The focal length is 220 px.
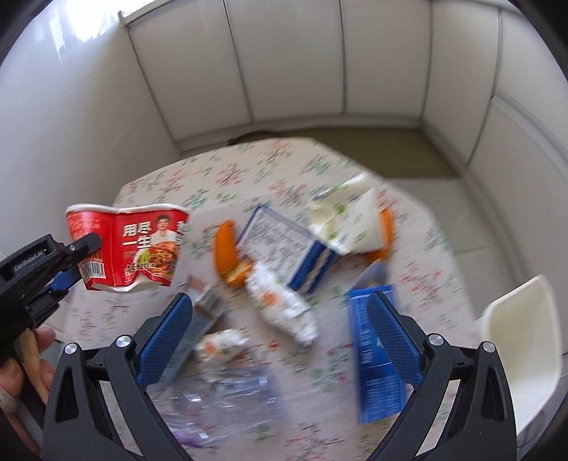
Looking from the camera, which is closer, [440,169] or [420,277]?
[420,277]

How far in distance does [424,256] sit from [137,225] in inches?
12.75

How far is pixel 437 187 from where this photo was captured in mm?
623

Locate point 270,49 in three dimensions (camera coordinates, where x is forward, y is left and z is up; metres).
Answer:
(0.589, 0.033, 0.678)

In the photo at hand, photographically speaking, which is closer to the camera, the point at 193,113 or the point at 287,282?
the point at 287,282

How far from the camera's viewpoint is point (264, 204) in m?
0.298

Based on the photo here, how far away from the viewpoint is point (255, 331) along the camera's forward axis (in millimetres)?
209

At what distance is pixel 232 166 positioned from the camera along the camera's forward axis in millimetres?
361

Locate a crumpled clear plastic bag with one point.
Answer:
(220, 394)

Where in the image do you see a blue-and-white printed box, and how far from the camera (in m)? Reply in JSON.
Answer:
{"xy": [284, 241], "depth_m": 0.231}

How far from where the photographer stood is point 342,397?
156mm

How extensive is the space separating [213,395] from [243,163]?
0.347 m

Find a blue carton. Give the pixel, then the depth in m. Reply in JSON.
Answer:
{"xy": [376, 355], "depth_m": 0.131}

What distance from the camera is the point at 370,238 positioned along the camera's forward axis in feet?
0.669

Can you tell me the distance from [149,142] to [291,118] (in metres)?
0.613

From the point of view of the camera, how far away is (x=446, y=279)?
20.1cm

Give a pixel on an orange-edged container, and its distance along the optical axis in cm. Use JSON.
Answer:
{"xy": [357, 226], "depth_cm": 21.4}

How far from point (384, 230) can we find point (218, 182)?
26.0 cm

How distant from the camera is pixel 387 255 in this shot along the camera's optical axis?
0.234 m

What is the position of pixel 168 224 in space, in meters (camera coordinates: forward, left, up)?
(0.197, 0.109, 0.010)

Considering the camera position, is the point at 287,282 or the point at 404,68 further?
the point at 404,68
